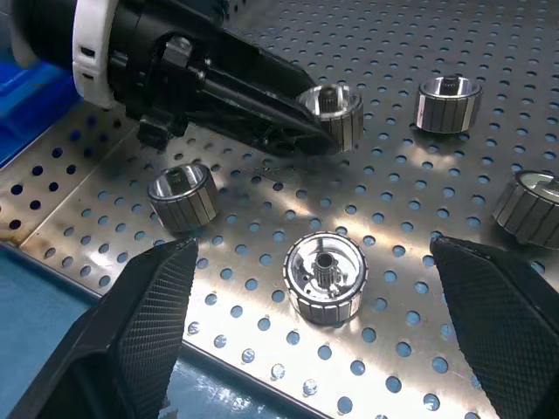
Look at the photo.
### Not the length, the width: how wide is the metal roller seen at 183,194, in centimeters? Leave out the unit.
3.5

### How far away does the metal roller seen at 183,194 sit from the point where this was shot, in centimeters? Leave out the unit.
18.1

